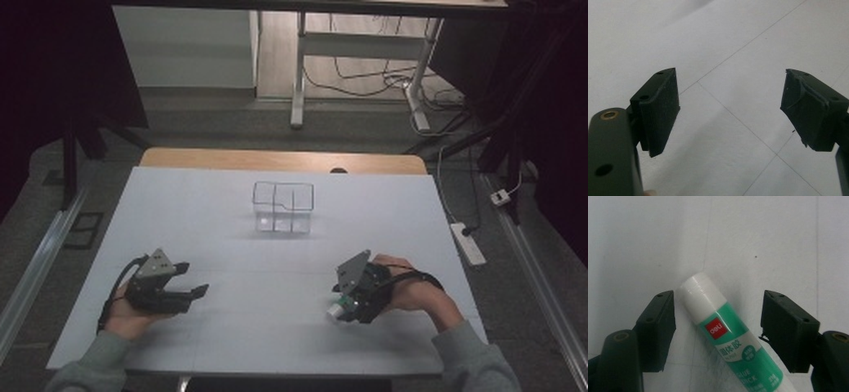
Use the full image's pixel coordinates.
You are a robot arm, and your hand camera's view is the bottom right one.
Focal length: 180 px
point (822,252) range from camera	15.2 cm
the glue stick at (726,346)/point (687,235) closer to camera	The glue stick at (726,346)
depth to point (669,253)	13.0 cm
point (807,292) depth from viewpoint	14.4 cm
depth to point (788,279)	14.3 cm
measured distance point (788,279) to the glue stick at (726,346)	7.6 cm
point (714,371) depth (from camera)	12.4 cm
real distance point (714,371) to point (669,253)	9.1 cm
